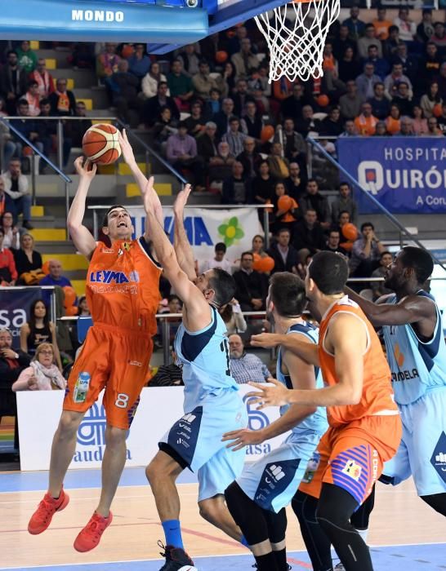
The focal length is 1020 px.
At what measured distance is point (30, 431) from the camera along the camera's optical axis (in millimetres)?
11367

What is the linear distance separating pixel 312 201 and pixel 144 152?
108 inches

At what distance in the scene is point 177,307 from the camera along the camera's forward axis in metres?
13.5

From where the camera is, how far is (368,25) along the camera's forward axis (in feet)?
64.6

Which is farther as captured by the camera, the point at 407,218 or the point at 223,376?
the point at 407,218

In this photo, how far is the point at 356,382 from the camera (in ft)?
14.7

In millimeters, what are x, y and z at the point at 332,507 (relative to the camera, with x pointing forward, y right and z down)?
(4582, 494, 1001)

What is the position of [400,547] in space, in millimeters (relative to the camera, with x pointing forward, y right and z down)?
(6988, 1218, 1801)

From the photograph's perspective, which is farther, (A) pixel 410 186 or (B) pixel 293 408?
(A) pixel 410 186

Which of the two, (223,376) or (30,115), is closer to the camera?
(223,376)

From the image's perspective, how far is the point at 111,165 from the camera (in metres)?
15.8

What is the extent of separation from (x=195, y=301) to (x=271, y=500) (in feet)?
3.88

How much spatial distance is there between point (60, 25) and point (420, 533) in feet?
14.5

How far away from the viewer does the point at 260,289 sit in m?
14.3

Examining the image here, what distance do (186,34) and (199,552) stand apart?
11.4 ft

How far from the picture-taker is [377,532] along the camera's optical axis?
25.0ft

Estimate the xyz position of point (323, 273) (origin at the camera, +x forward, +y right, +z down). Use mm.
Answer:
(4879, 483, -57)

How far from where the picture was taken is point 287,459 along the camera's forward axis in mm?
5492

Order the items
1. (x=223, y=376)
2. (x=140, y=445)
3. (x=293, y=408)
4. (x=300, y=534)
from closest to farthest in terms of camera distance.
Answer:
(x=293, y=408) < (x=223, y=376) < (x=300, y=534) < (x=140, y=445)

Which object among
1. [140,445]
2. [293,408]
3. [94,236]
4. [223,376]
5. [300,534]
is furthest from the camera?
[94,236]

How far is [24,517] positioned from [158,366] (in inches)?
185

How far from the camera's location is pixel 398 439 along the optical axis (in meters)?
4.85

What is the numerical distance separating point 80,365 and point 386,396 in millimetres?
2570
